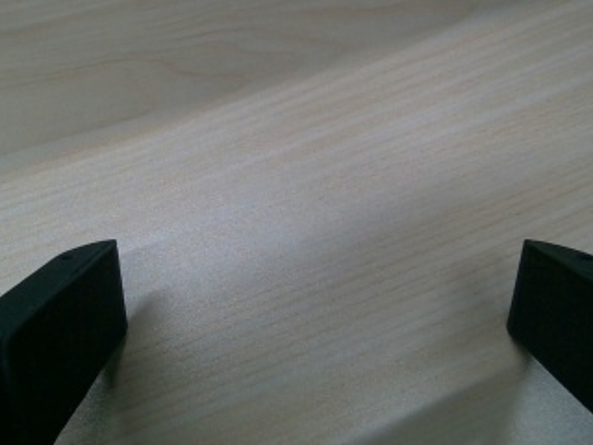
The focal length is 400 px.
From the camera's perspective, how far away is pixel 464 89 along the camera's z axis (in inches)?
6.65

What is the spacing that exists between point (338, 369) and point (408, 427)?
25 millimetres

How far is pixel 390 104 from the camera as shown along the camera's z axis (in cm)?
16.4

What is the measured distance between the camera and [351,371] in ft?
0.401

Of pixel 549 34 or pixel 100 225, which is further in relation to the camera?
pixel 549 34

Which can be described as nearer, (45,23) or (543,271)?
(543,271)

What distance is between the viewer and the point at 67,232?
13.7 centimetres

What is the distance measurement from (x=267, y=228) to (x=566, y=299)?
87 mm

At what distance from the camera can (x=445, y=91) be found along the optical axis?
0.552ft

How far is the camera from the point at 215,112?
0.526 ft

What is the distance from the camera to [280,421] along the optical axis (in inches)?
4.56

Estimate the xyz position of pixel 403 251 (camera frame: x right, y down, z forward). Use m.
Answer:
(0.036, 0.010, 0.138)

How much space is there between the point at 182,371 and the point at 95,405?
0.028 m

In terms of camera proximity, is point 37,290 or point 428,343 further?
point 428,343

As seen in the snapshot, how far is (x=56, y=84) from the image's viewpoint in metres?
0.165

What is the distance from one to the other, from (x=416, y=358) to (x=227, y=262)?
2.64 inches

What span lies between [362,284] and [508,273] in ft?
0.163

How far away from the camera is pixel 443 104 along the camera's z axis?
165 millimetres

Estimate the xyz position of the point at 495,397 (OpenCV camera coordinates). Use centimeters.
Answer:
(5.9, 5.2, 12.1)

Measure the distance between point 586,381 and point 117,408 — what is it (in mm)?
116

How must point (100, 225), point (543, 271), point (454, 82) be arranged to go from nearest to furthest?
point (543, 271) < point (100, 225) < point (454, 82)

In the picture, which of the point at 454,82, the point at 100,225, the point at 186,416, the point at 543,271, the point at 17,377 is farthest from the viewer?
the point at 454,82

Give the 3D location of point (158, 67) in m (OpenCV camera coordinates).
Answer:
(-0.060, -0.067, 0.170)
